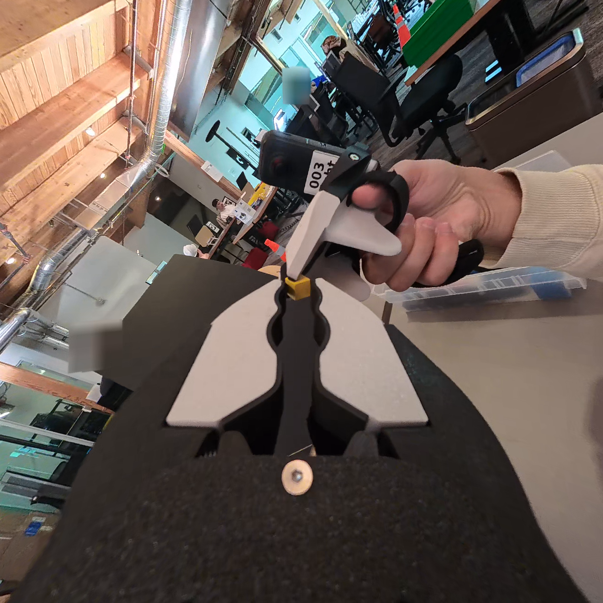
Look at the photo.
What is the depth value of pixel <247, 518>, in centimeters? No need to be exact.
4

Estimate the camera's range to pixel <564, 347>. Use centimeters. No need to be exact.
33

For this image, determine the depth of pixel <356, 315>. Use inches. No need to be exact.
4

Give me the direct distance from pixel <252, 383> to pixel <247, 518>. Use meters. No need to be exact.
0.03

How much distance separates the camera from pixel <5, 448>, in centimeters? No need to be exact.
404

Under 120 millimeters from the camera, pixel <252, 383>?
Yes.

